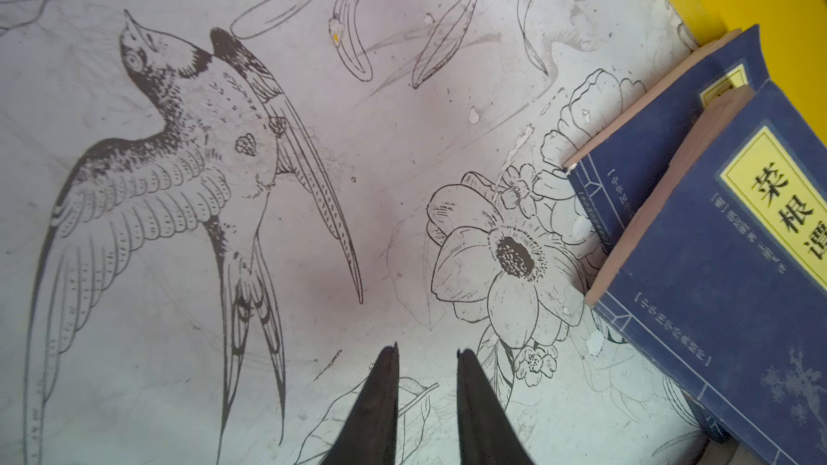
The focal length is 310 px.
Measuring the gap starting at the navy book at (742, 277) and ending at the gripper, which direction would the ruler point, from the camera's view, right or left?
Answer: Left
Would a rule saying the gripper must be to the right of the navy book, in the camera's view, be satisfied?
Answer: No
